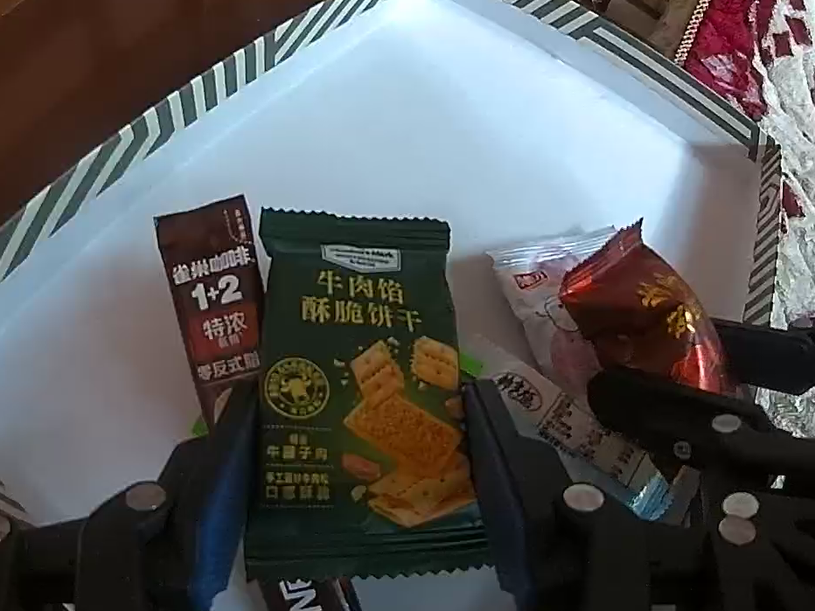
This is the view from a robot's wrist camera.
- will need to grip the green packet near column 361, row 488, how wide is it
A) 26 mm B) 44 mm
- B)
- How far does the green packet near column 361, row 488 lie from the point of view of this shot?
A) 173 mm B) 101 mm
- B)
